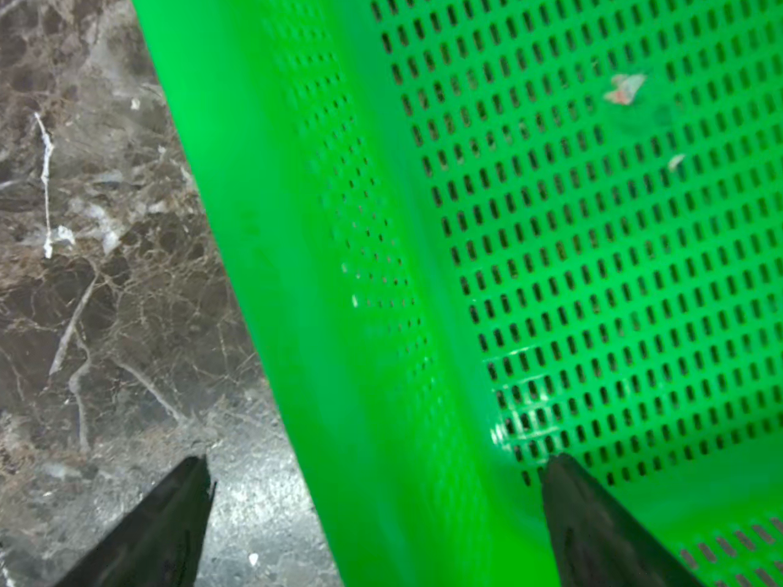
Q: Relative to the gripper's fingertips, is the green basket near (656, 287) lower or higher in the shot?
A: The green basket near (656, 287) is higher in the shot.
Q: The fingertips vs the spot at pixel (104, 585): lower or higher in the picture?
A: In the picture, the fingertips appear higher than the spot at pixel (104, 585).
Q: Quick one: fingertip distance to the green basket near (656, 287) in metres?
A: Distance from the claw tips to the green basket near (656, 287) is estimated at 0.137 m.
